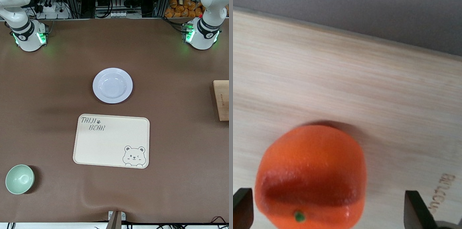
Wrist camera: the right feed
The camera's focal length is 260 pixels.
hand lateral shift for the orange at pixel [311, 181] (meters; count right as positive): -0.009
the orange at pixel [311, 181] vertical displacement from fingertip boresight, wrist camera (meters; count up as positive): +0.022
